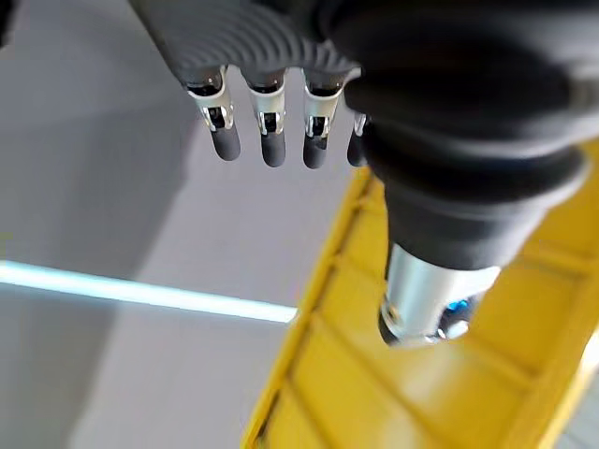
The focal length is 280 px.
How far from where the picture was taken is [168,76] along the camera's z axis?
25.13 inches

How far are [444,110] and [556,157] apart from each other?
22 millimetres

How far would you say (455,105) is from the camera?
0.044 m

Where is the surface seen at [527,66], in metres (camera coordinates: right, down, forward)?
(0.030, -0.023, 0.039)

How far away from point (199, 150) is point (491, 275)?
733mm

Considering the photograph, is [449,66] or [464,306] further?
[464,306]

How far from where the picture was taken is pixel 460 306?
8.3 cm

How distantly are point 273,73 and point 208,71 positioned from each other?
4.9 centimetres

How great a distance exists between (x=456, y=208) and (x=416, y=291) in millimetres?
34

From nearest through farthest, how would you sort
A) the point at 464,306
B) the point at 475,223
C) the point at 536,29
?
the point at 536,29 < the point at 475,223 < the point at 464,306

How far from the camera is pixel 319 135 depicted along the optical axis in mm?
195

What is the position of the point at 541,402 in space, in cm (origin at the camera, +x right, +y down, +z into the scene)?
(16.8, 12.4, 20.2)

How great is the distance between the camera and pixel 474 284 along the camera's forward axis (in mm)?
73

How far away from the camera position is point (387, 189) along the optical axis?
63 millimetres

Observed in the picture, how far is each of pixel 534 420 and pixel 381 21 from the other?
0.276 meters

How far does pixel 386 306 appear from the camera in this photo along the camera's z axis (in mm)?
126

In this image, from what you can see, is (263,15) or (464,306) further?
(464,306)

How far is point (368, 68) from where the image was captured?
0.174 feet

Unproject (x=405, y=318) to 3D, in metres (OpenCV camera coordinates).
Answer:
(0.030, 0.027, 0.087)

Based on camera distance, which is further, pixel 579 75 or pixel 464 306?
pixel 464 306

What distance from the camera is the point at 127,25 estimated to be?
58.5cm

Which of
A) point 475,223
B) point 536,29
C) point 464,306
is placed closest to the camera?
point 536,29
